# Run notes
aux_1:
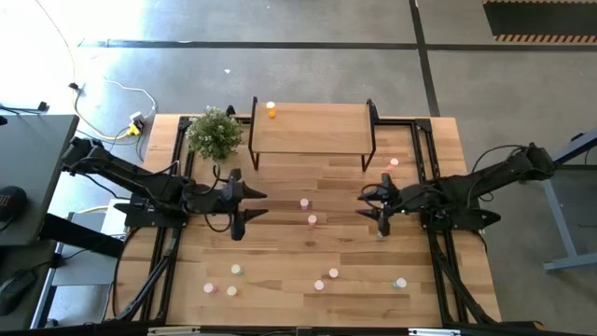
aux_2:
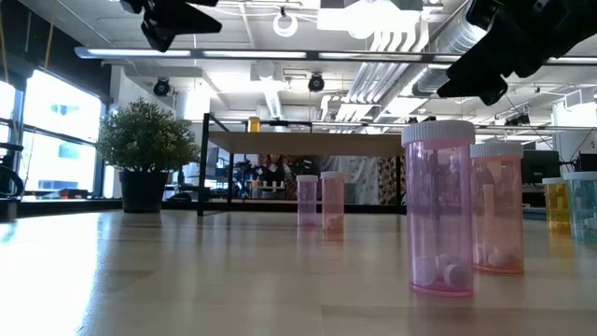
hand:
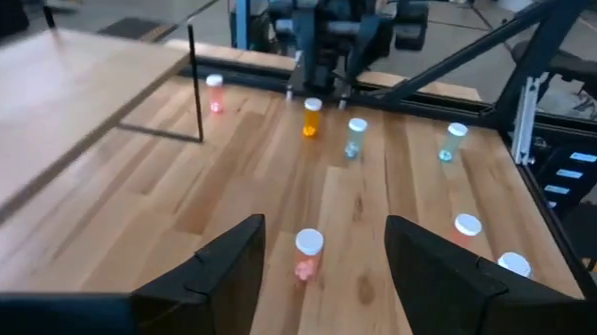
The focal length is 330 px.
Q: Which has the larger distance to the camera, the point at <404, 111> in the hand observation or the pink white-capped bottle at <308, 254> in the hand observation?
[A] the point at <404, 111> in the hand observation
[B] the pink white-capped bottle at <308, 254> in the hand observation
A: [A]
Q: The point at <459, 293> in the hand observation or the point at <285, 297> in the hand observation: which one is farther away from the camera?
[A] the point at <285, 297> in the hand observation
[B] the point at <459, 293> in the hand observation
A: [A]
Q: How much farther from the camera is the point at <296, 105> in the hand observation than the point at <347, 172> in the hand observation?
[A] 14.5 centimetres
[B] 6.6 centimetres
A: [A]
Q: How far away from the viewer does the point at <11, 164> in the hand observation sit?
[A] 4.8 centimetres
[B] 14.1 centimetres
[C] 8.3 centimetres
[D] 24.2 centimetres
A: [D]
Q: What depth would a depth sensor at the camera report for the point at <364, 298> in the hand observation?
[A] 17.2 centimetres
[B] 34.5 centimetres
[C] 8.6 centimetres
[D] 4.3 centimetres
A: [B]
